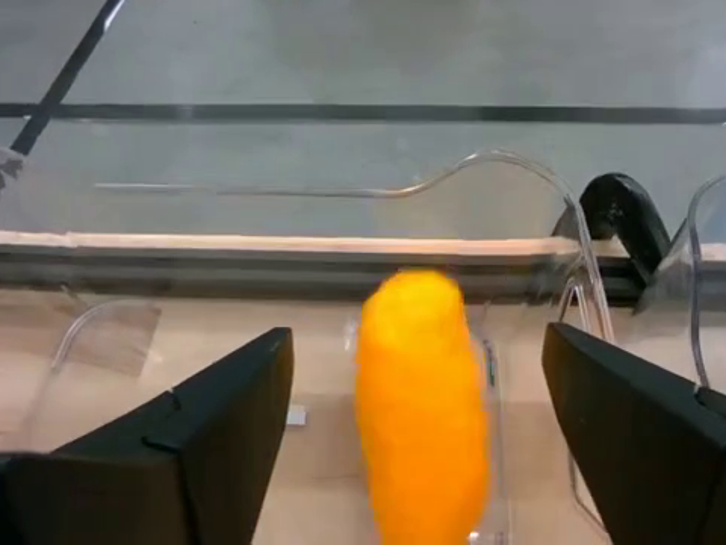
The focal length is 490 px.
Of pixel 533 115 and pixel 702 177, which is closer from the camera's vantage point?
pixel 702 177

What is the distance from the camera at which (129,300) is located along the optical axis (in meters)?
0.279

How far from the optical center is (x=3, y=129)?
170.0 cm

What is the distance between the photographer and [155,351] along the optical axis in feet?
0.857

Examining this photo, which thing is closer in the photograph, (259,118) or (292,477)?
(292,477)

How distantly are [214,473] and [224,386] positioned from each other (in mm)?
13

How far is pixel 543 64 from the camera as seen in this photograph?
1.722 metres

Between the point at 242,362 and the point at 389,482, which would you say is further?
the point at 389,482

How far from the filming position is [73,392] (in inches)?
9.97

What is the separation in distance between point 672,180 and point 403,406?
1.536 meters

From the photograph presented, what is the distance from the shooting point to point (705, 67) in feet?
5.488

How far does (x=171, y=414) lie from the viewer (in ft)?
0.225

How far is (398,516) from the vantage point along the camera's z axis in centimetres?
17.3

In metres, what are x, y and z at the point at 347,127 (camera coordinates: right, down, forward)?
(-0.050, -0.466, 1.590)

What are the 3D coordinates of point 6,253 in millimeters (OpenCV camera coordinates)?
(-201, -11, 284)

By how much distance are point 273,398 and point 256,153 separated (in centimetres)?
154.7

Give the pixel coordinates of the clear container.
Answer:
(508,173)

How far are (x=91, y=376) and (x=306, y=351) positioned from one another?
11.1cm
